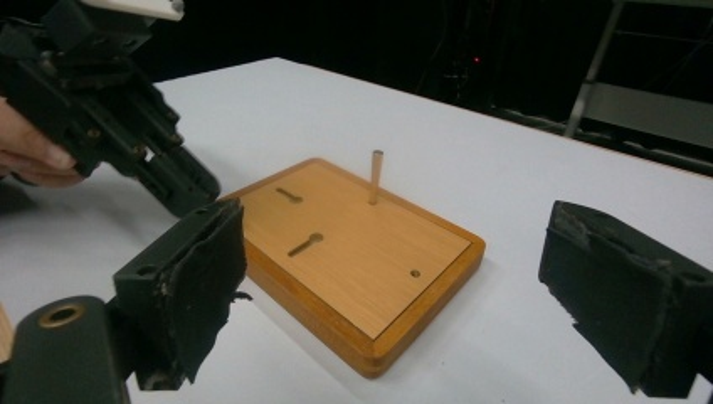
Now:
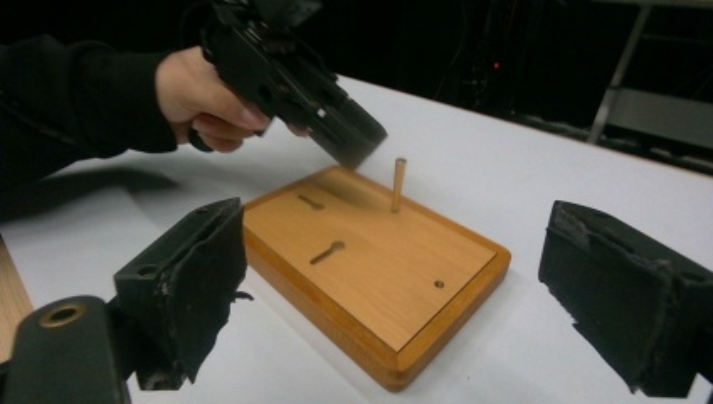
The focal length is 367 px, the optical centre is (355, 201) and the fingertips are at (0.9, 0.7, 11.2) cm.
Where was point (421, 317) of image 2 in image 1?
[397, 306]
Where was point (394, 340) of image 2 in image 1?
[370, 329]
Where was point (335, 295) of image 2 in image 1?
[313, 286]
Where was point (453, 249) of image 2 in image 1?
[429, 240]
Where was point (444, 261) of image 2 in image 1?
[420, 251]
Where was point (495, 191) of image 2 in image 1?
[471, 182]
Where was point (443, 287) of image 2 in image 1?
[419, 276]
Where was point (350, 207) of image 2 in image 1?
[328, 200]
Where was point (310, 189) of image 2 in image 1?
[288, 182]
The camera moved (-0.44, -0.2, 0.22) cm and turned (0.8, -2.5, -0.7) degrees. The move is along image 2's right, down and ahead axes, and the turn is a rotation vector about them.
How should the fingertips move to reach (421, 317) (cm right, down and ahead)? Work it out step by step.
Match in image 1: (397, 306)
Lens distortion: small
With the camera's turn undone = (397, 306) rotated by (-0.8, 2.5, 0.7) degrees = (412, 313)
Shift in x = 412 - 421 = -9 px, too small to triangulate
Estimated depth ≈ 19.3 cm
Right of the camera = (x - centre x) * depth / focal length = (421 - 355) * 19.3 / 367 = 3.5 cm
Down from the camera = (y - centre y) * depth / focal length = (317 - 201) * 19.3 / 367 = 6.1 cm
Offset = (right, down, depth) - fingertips = (3.5, 6.1, 19.3) - (0.9, 0.7, 11.2) = (2.6, 5.4, 8.1) cm
Would closing now pinch that exact spot? no
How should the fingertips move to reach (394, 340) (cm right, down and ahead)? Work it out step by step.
Match in image 1: (370, 329)
Lens distortion: small
With the camera's turn undone = (370, 329) rotated by (-0.8, 2.5, 0.7) degrees = (385, 335)
Shift in x = 385 - 394 = -9 px, too small to triangulate
Estimated depth ≈ 18.1 cm
Right of the camera = (x - centre x) * depth / focal length = (394 - 355) * 18.1 / 367 = 1.9 cm
Down from the camera = (y - centre y) * depth / focal length = (340 - 201) * 18.1 / 367 = 6.9 cm
Offset = (right, down, depth) - fingertips = (1.9, 6.9, 18.1) - (0.9, 0.7, 11.2) = (1.0, 6.2, 6.9) cm
Would closing now pinch that exact spot? no
